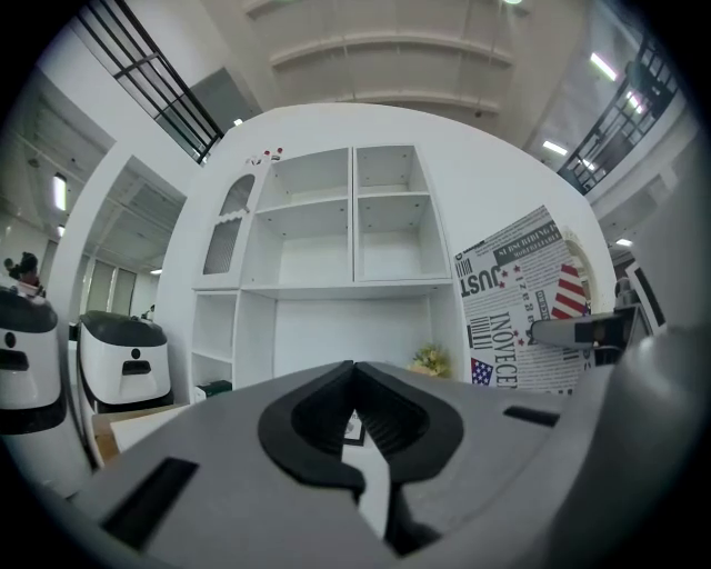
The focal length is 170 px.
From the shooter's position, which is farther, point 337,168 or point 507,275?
point 337,168

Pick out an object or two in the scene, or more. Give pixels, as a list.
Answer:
- book (521, 302)

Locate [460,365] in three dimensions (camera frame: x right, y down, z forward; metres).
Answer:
(0.286, 0.224, 0.385)

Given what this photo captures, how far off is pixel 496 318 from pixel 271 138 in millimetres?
2056

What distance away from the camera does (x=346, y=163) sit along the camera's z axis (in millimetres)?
727

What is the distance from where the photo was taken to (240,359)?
1.621ft

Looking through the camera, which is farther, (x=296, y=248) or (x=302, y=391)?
(x=296, y=248)

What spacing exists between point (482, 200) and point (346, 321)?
3.301ft

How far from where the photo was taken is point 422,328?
0.643 meters

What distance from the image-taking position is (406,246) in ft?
2.425

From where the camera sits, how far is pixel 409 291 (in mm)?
557

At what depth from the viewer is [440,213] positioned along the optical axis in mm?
497

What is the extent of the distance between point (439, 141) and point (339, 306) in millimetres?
1345

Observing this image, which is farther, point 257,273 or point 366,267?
point 366,267

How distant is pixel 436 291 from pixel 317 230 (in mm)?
576

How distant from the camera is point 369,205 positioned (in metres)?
0.593

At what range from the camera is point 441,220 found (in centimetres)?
49.0

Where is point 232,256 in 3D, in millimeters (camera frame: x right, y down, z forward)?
(-465, -101, 555)
